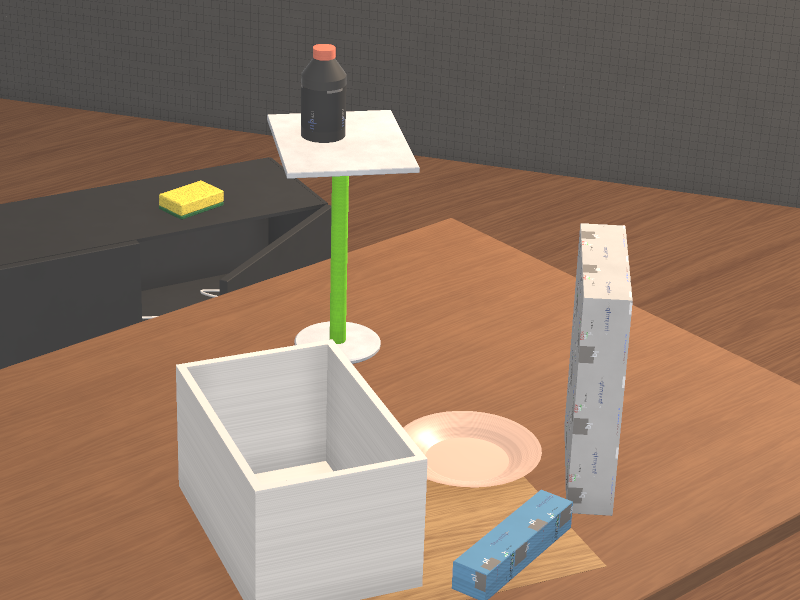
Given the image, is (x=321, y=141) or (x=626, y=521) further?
(x=321, y=141)

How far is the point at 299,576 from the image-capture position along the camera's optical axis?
2111mm

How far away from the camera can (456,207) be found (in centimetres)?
479.8

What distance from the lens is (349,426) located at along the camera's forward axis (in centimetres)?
231.2

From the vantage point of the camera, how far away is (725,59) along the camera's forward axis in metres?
4.748

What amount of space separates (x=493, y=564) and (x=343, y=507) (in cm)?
19.4

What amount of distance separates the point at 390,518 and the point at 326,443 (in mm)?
299

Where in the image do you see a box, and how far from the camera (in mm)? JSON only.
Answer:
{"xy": [597, 368], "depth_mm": 2241}

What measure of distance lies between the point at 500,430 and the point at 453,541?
0.251 m

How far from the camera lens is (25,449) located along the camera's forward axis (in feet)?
7.967

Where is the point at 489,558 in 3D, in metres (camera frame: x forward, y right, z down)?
(2.171, 0.102, 0.294)

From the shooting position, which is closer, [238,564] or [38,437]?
[238,564]

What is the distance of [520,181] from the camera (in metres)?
4.961

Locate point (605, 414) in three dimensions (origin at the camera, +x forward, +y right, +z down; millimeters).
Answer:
(2267, 244, 136)

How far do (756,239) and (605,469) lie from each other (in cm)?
248.3

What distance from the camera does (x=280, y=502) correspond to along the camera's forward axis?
2.058 metres

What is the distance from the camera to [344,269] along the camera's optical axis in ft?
8.676

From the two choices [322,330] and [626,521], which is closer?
[626,521]
